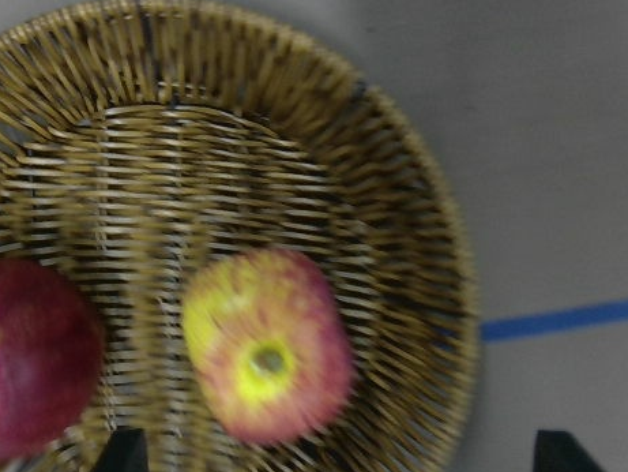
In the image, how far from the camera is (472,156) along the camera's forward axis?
276 mm

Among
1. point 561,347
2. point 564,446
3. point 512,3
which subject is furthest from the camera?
point 561,347

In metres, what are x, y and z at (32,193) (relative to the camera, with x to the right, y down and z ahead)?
(-0.123, -0.019, 0.272)

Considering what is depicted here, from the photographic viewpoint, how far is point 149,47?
253 mm

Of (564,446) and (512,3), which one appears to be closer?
(564,446)

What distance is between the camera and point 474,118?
274 millimetres

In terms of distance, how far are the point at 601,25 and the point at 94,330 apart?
0.25 m

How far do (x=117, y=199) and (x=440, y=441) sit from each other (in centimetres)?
17.2

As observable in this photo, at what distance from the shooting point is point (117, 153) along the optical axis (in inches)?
10.62

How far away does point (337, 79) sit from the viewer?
24.6 cm

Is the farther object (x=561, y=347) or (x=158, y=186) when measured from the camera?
(x=561, y=347)

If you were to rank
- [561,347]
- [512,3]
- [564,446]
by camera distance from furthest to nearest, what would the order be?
[561,347], [512,3], [564,446]

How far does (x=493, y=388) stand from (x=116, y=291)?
0.17m

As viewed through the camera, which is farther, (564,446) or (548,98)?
(548,98)

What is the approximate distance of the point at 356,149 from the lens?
26.1cm

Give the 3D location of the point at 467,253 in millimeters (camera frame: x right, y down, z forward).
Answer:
(62, 7, 261)

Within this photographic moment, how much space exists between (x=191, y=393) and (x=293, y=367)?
0.07 metres

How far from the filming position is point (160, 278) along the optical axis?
27.6cm

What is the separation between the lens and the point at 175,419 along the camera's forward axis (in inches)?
11.05

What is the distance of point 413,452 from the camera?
275 mm

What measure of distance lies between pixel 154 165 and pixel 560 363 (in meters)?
0.20

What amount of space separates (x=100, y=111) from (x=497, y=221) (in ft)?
0.58

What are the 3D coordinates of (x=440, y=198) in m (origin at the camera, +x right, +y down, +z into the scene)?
(0.050, -0.015, 0.257)
